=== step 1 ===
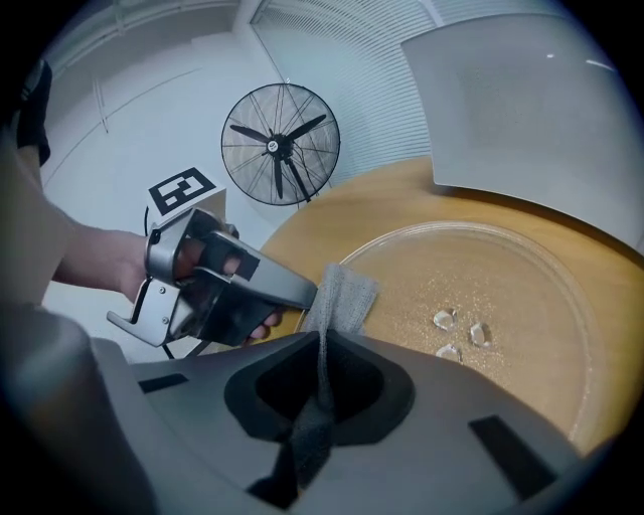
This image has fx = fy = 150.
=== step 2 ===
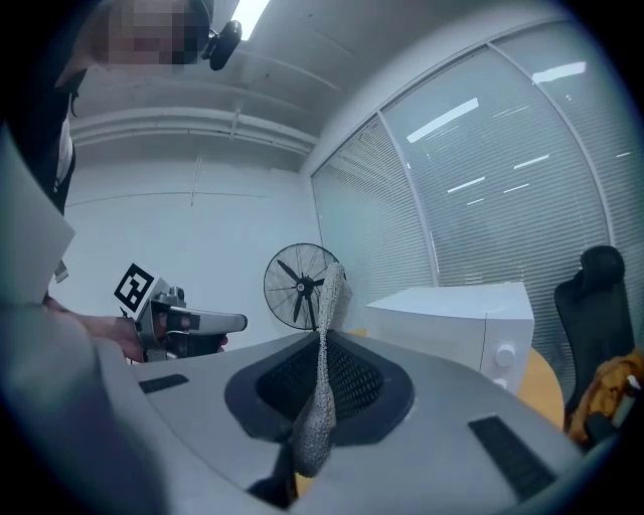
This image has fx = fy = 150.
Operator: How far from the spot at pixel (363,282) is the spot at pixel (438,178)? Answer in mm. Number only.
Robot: 946
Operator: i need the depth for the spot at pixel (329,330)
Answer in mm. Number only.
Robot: 106
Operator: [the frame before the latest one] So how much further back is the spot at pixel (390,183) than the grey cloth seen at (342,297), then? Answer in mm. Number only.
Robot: 235
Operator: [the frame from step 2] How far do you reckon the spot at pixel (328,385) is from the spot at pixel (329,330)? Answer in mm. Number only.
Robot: 41
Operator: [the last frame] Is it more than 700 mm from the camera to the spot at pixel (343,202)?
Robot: yes
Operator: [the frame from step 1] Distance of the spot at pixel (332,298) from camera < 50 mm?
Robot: no
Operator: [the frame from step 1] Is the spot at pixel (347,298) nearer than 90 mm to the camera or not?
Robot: no
